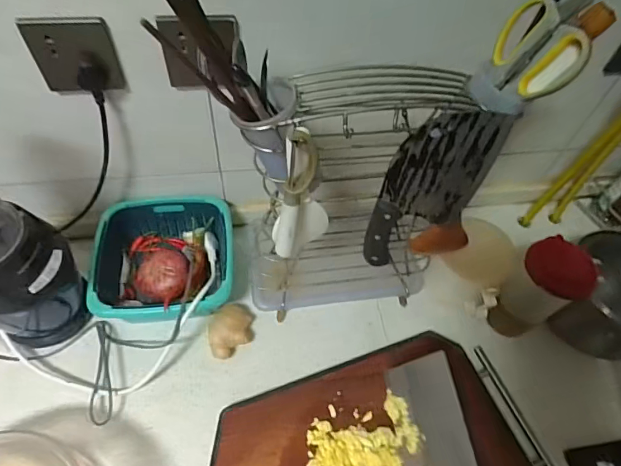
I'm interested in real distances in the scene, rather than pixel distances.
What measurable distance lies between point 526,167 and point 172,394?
704 millimetres

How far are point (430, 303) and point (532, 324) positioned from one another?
0.146 meters

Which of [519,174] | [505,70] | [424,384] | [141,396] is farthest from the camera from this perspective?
[519,174]

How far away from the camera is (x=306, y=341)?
2.124 feet

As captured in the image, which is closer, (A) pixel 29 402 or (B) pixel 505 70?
(B) pixel 505 70

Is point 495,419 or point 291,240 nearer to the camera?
point 291,240

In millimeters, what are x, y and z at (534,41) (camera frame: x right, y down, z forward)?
(201, -172, 378)

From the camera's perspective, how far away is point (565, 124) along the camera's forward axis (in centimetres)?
68.9

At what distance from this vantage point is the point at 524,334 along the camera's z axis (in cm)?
60.0

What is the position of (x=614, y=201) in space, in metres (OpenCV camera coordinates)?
(0.509, -0.052, 0.706)

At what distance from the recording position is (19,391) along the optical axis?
595mm

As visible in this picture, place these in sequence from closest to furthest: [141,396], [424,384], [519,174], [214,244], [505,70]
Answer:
[505,70] → [424,384] → [141,396] → [214,244] → [519,174]

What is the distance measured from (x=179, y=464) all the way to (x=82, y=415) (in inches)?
6.04

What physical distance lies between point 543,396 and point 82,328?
685 mm

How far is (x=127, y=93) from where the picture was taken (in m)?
0.528

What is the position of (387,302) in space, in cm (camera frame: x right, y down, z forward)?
(12.6, 11.3, 68.7)

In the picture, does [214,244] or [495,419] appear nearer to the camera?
[495,419]

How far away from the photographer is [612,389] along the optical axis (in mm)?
599

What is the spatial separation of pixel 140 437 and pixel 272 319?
0.235 m

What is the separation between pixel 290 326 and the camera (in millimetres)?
657

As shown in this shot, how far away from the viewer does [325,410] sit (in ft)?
1.867

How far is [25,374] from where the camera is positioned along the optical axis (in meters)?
0.605

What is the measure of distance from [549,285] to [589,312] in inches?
3.57
